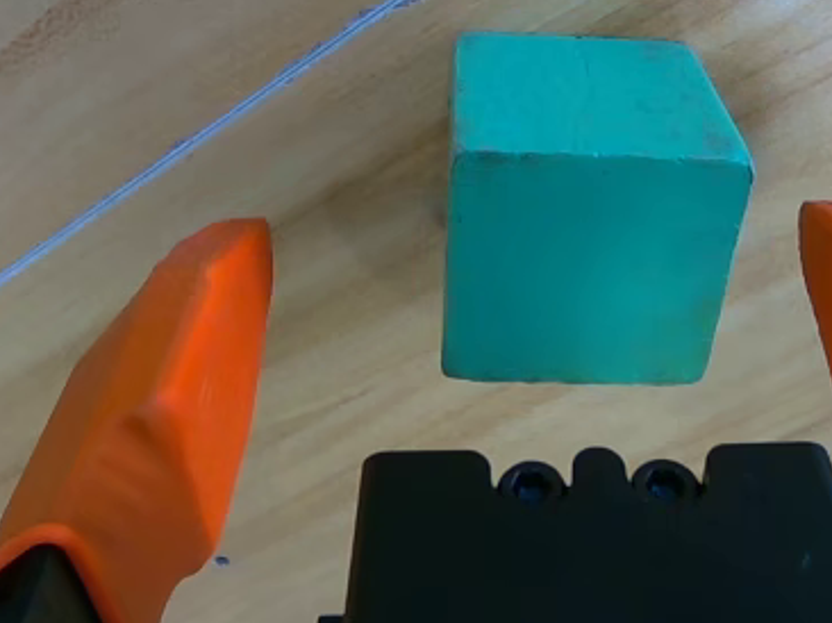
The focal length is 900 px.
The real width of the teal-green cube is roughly 1.6 inches.
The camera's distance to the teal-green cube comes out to 4.6 inches.
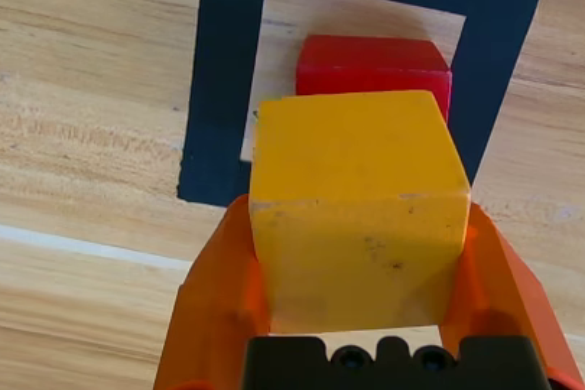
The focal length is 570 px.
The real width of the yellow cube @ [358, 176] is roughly 1.7 inches.
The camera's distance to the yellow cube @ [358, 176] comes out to 4.5 inches.
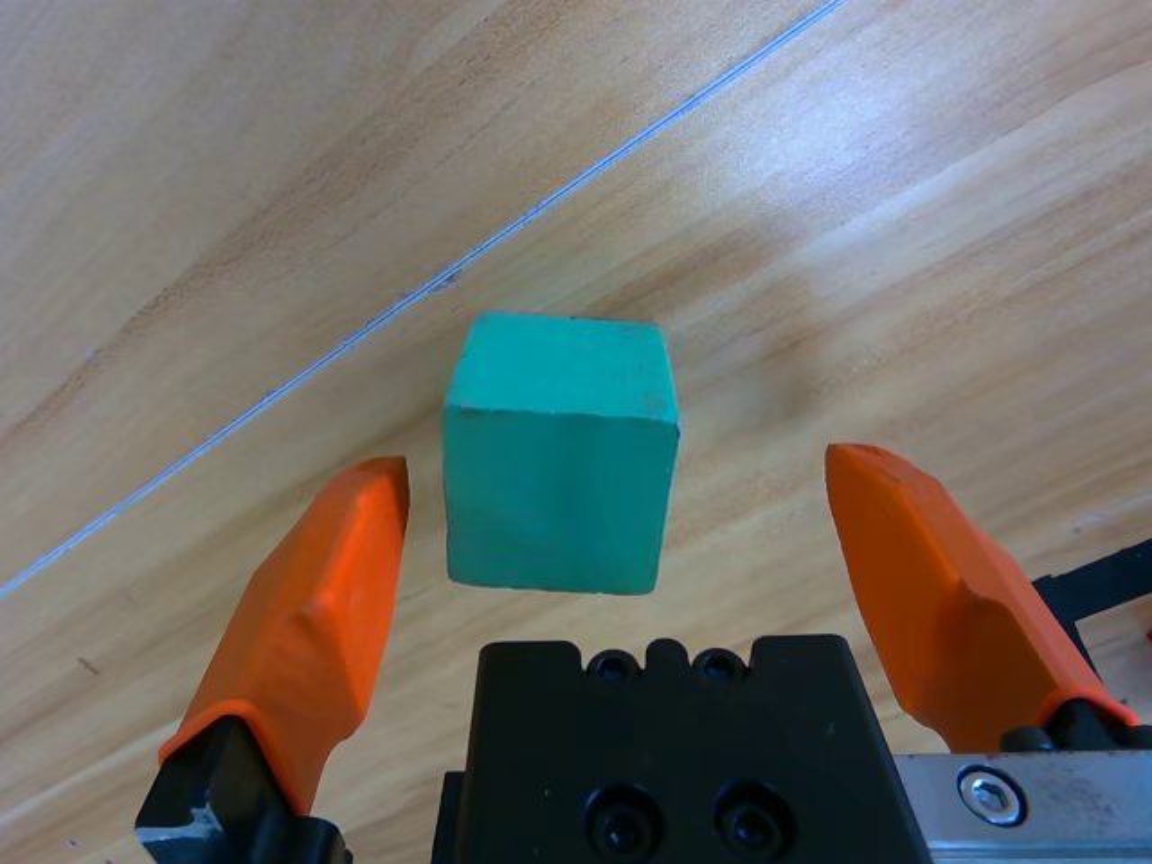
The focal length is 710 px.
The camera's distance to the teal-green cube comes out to 4.6 inches.
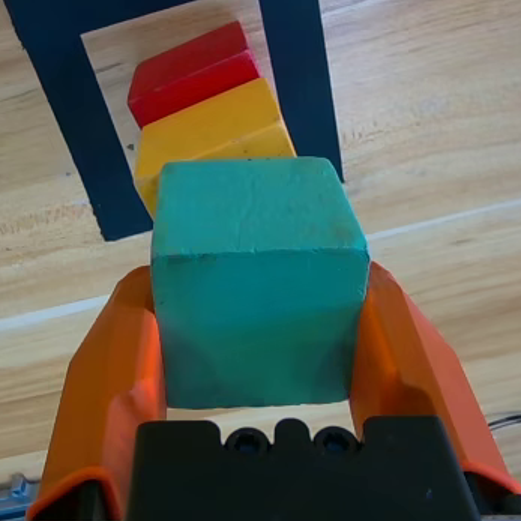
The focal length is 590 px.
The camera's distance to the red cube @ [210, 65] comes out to 6.7 inches.
